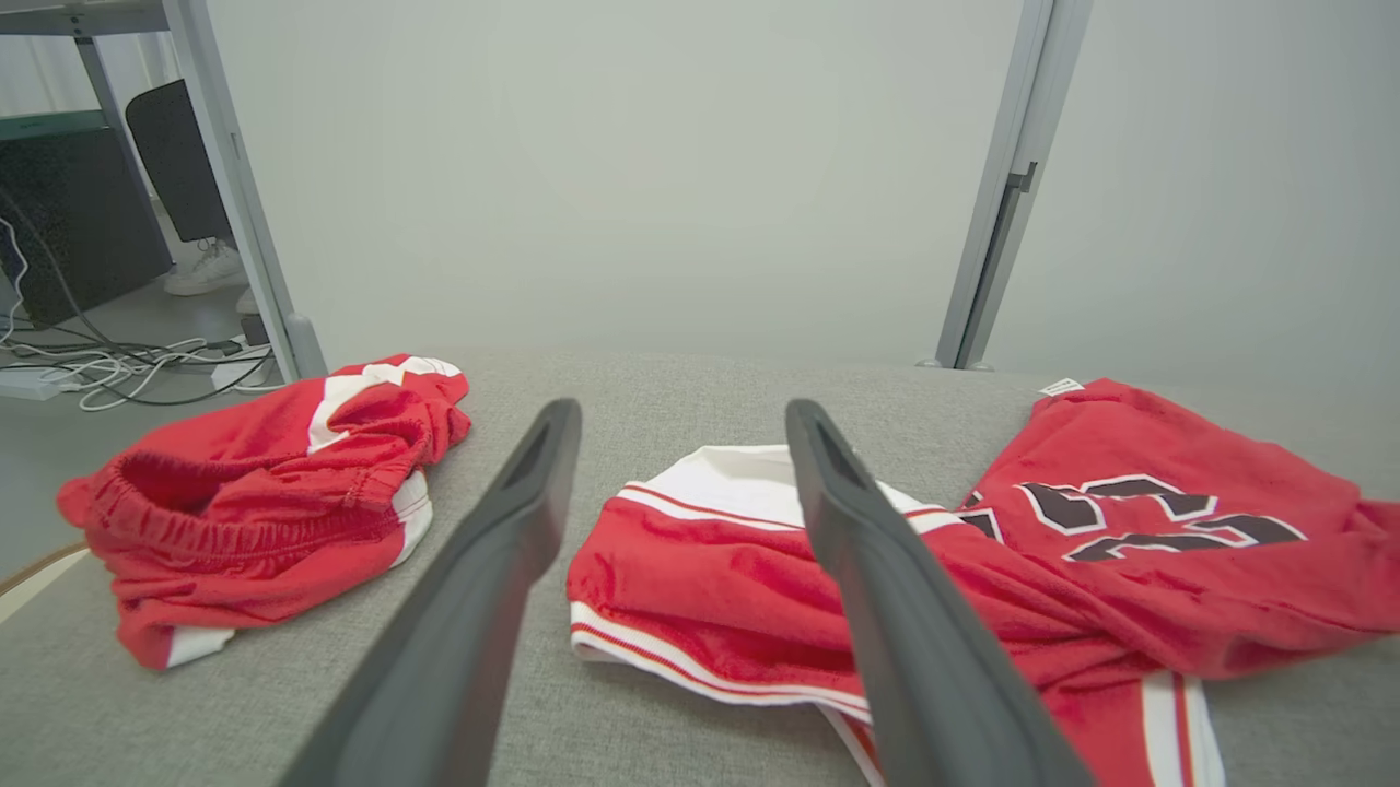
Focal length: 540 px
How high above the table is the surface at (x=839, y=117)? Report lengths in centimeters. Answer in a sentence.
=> Its height is 16.8cm.
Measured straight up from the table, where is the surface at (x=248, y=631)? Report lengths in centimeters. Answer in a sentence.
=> It's 0.0cm up.
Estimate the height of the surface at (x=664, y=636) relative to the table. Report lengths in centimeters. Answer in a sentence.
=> It's 2.1cm up.
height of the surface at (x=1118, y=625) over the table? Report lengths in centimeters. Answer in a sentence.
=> Its height is 4.5cm.
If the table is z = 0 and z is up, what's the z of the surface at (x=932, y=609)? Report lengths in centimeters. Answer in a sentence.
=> Its height is 14.2cm.
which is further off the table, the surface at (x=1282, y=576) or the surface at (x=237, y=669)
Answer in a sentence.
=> It's the surface at (x=1282, y=576).
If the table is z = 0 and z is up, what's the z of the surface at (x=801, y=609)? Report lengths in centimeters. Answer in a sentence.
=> Its height is 3.6cm.
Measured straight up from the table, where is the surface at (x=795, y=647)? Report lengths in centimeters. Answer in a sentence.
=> Its height is 1.9cm.
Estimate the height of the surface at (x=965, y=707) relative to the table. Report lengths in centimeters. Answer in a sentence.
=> Its height is 14.1cm.
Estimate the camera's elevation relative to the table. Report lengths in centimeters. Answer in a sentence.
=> The camera is at 19.6cm.
